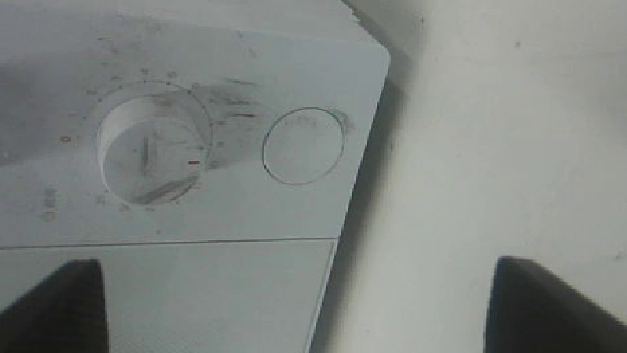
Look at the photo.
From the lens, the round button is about 27.1 centimeters away.
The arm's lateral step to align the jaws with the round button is 0.7 centimeters to the right.
